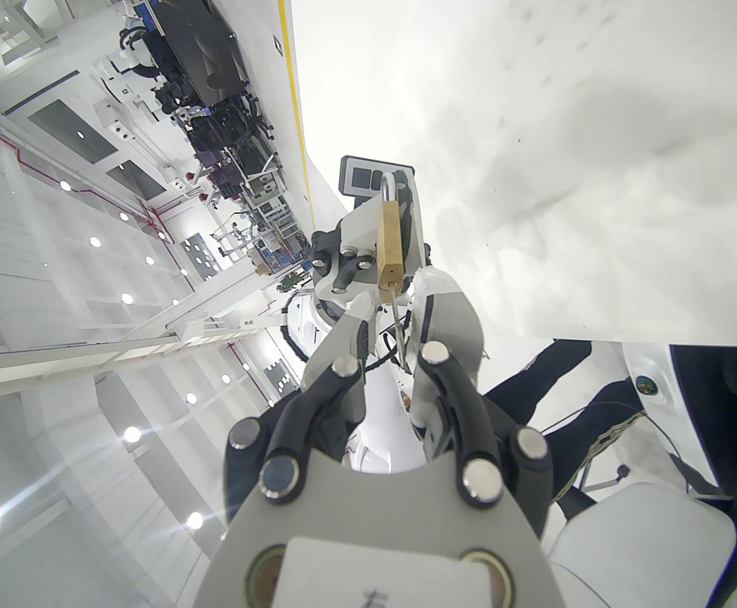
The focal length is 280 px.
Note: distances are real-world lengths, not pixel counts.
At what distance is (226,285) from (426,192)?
645.5 centimetres

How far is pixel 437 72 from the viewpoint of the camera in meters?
0.253

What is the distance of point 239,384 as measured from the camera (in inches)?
253.37

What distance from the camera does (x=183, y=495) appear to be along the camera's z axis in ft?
15.022

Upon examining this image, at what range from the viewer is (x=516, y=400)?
1.013 m

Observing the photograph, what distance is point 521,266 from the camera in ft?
1.041

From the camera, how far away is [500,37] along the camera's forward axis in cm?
19.0

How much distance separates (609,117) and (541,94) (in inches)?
1.95

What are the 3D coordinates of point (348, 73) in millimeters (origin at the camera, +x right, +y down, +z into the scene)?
(-40, -312, 378)

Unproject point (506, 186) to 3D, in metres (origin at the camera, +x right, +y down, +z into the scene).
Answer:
(0.126, -0.105, 0.268)

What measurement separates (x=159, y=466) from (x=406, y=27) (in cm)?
665.6

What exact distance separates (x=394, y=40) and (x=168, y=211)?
804.4 centimetres

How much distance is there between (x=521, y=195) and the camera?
0.850ft

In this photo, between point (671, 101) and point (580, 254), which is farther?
point (580, 254)

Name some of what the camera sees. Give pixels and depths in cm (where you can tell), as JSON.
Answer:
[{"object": "thin silver key", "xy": [399, 325]}, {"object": "padlock", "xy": [388, 242], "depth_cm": 15.6}]

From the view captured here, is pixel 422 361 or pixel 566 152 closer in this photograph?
pixel 422 361

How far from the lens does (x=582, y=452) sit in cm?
84.5

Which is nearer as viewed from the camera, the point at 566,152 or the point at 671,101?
the point at 671,101
